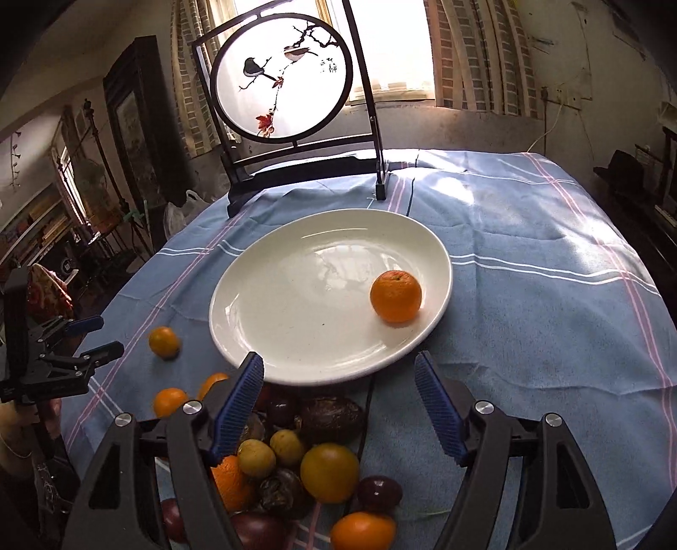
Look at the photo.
Q1. Suppose a bug flipped the camera feed horizontally. Would the fruit at (396, 295) then show up to the left or right of the large orange at (238, 495)?
A1. left

Q2. Suppose a robot labels objects in order along a horizontal pass, and the fruit at (396, 295) gets a later label than the large orange at (238, 495). Did it start at the left or right?
A2. left

Q3. Does the large orange at (238, 495) miss out on being the more distant of it and the fruit at (396, 295) from the lens?
A3. yes

Q4. In a depth image where larger numbers mean farther from the camera, which would have the smaller value, the large orange at (238, 495) or the fruit at (396, 295)?
A4. the large orange

